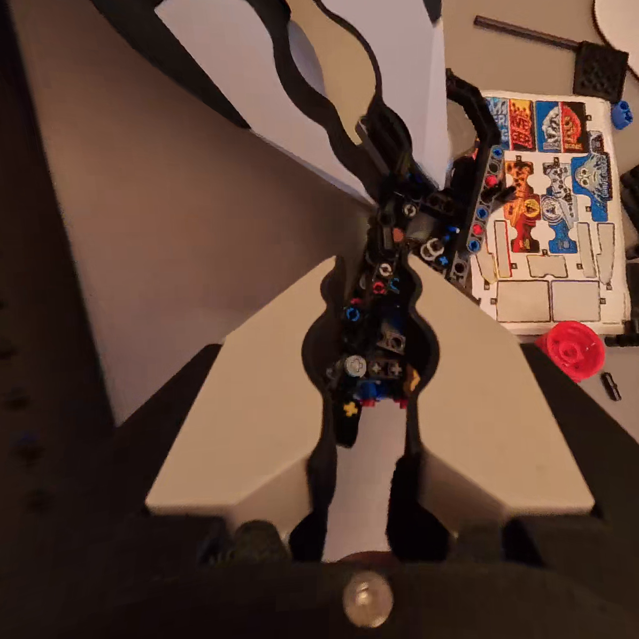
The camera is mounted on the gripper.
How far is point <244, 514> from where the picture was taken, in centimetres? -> 6.6 centimetres
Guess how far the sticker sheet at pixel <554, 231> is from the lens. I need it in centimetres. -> 23.3 centimetres
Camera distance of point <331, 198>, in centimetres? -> 22.9 centimetres
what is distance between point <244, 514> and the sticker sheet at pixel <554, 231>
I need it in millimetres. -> 237 millimetres
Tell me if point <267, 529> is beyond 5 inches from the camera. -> nope
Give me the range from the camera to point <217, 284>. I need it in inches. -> 8.8 inches
